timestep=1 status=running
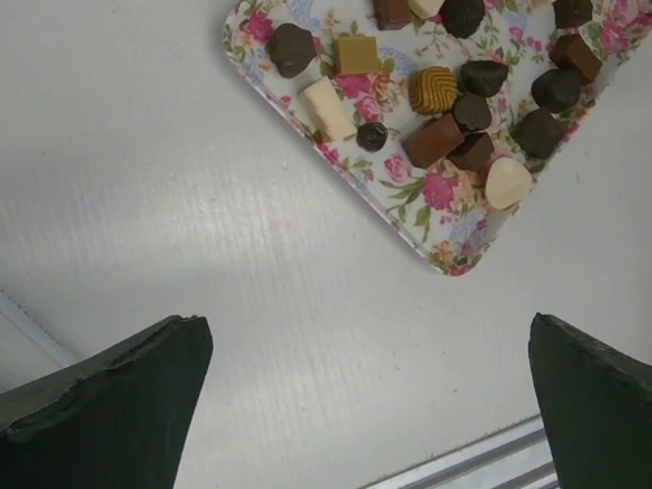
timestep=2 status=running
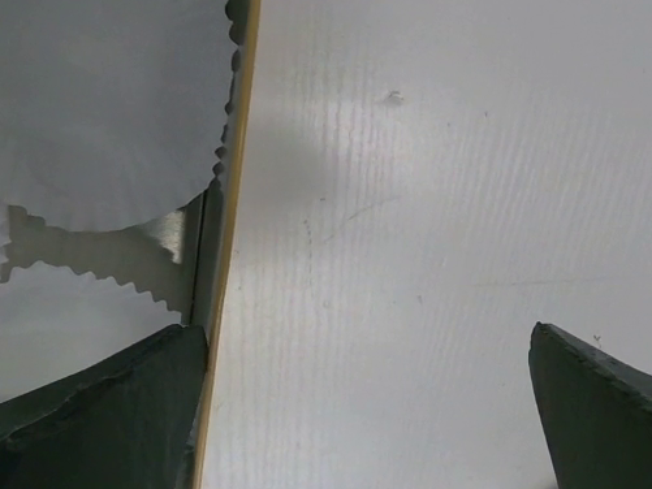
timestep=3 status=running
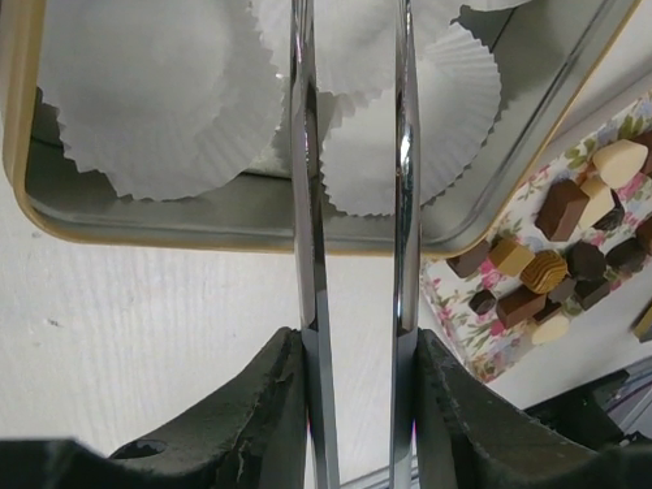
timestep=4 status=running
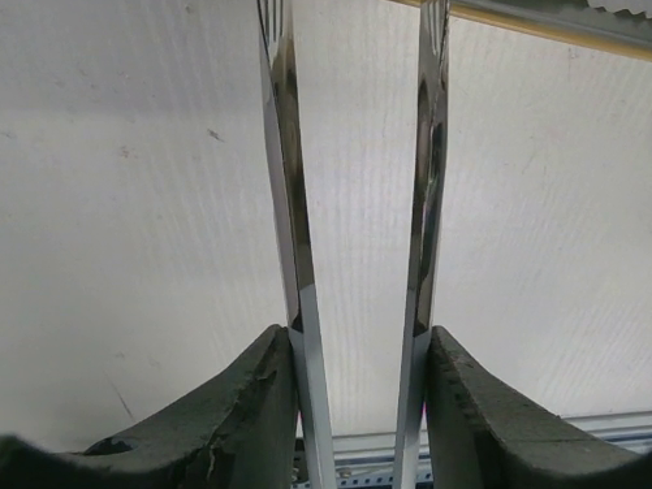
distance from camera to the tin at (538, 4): 14 cm
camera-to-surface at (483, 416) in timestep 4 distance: 8 cm
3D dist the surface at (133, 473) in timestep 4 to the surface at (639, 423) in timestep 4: 51 cm
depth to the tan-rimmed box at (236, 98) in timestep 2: 19 cm
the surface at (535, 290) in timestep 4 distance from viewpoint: 30 cm
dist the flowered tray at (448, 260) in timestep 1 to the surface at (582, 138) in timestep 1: 15 cm
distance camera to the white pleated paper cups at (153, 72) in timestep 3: 19 cm
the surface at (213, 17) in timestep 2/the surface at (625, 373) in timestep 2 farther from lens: the surface at (213, 17) in timestep 2
